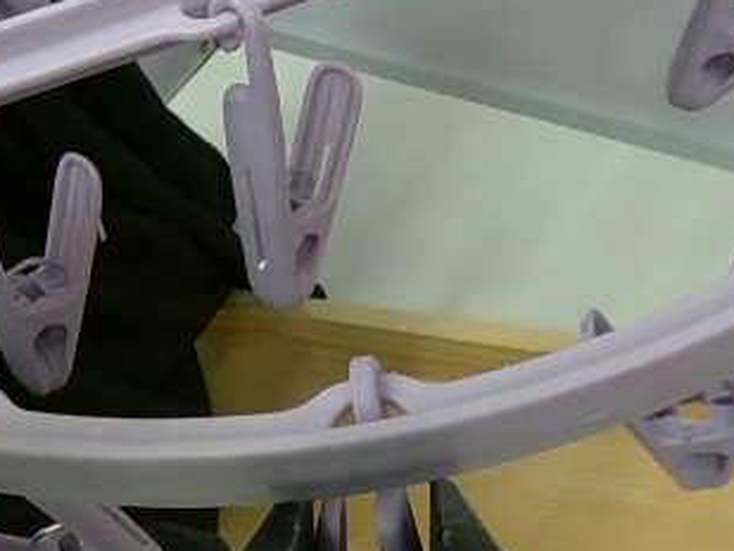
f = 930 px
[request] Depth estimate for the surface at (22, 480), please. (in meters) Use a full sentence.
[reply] From where the picture was taken, the surface at (22, 480) is about 0.135 meters away.
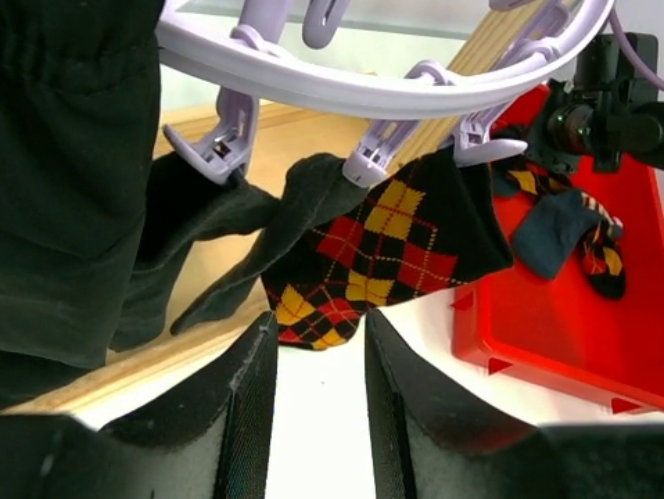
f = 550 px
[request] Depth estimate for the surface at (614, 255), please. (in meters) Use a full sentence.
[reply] From where the picture was taken, the surface at (614, 255) is about 0.748 meters away.
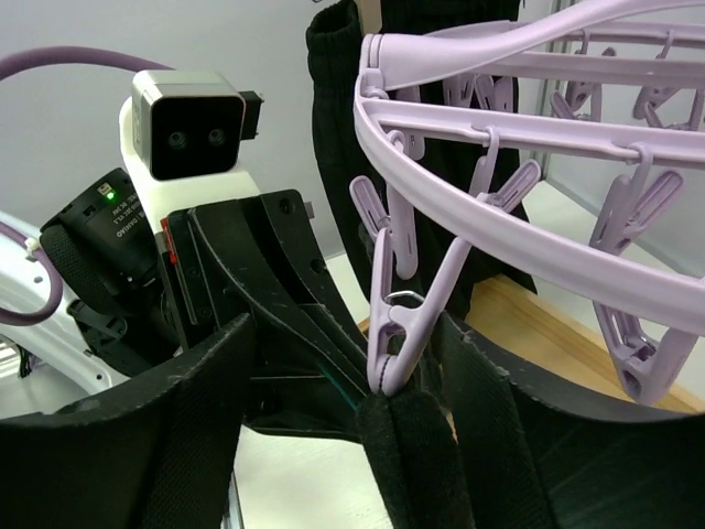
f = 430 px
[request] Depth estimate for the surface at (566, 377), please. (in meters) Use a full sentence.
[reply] From where the picture was taken, the surface at (566, 377) is about 0.550 meters away.
